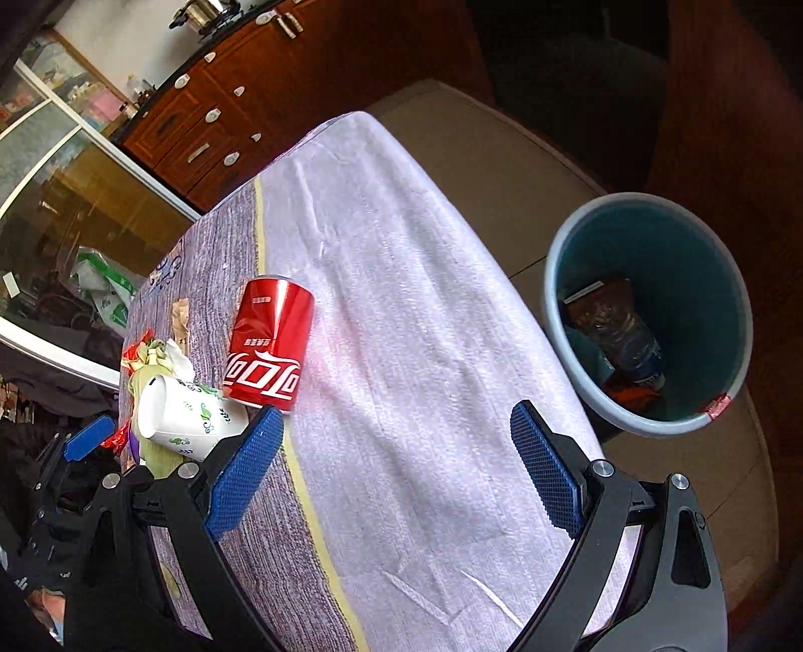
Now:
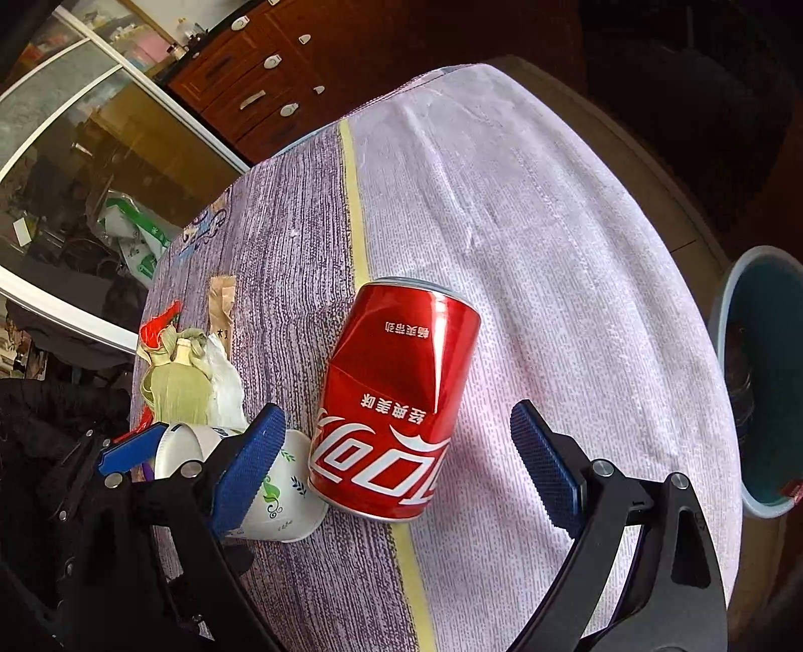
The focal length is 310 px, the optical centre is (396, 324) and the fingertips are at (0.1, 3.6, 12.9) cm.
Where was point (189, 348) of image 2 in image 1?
[156, 354]
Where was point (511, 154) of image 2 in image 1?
[354, 185]
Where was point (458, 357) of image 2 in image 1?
[294, 313]
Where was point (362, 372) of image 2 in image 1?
[243, 327]
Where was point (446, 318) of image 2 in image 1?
[285, 292]
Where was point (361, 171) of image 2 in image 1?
[266, 215]
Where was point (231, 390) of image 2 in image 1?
[186, 373]
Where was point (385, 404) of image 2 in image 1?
[254, 341]
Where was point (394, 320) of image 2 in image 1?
[256, 296]
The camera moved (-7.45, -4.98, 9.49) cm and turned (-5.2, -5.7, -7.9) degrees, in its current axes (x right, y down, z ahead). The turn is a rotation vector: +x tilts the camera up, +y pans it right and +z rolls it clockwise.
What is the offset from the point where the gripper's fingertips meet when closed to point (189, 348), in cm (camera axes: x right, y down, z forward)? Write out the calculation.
In image 1: (156, 354)
Lens distortion: too large to triangulate
Depth ≈ 19.3 cm
Right of the camera ≈ -15.4 cm
Down from the camera ≈ 1.8 cm
From the fingertips = (right, down, depth) - fingertips = (-15.4, 1.8, 19.3) - (0.1, 3.6, 12.9) = (-15.5, -1.8, 6.4) cm
Between the fingers? no
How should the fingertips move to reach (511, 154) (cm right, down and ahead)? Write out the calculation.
In image 1: (354, 185)
Lens distortion: too large to triangulate
Depth ≈ 18.6 cm
Right of the camera ≈ 8.1 cm
Down from the camera ≈ -12.1 cm
From the fingertips = (right, down, depth) - fingertips = (8.1, -12.1, 18.6) - (0.1, 3.6, 12.9) = (8.0, -15.7, 5.7) cm
Between the fingers? no
